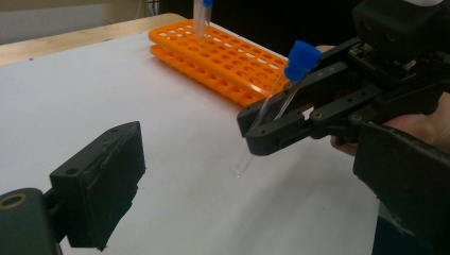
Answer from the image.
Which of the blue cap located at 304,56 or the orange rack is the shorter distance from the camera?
blue cap

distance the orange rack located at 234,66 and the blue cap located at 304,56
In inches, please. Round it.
9

